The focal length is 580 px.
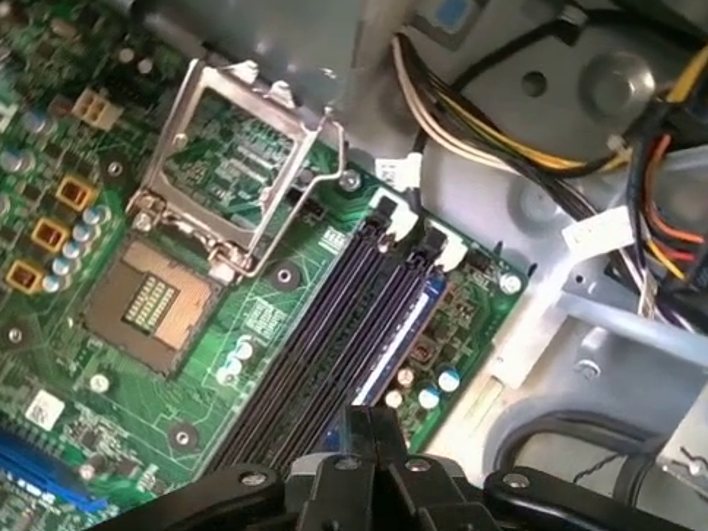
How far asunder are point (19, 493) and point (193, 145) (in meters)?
0.154

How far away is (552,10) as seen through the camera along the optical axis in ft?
0.738

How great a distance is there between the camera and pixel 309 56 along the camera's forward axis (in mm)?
141

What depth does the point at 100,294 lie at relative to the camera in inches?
8.39

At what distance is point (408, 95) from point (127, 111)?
103mm

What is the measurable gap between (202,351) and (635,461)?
16.9cm

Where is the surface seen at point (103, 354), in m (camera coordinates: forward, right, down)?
(0.218, -0.097, 0.034)

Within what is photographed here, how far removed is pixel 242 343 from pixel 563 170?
13.6 cm

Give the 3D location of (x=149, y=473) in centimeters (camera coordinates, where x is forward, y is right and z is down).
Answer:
(22.3, -8.0, 8.2)

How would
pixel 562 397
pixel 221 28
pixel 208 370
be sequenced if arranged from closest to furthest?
pixel 221 28, pixel 208 370, pixel 562 397

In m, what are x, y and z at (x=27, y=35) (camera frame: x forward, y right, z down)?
(0.206, -0.120, -0.085)

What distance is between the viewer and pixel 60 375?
21.8 centimetres

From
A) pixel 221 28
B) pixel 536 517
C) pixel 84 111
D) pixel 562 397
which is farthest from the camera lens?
pixel 562 397

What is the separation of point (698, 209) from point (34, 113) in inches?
9.11

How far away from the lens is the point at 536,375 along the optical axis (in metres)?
0.243

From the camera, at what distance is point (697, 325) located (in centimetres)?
21.2

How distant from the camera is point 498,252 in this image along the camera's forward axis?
9.11 inches

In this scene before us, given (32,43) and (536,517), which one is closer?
(536,517)

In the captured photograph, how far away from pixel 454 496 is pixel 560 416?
0.152 meters

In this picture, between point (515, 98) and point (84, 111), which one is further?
point (515, 98)

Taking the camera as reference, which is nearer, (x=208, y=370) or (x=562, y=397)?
(x=208, y=370)

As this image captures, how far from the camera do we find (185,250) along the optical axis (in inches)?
8.48

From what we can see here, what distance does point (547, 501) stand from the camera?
0.338 feet
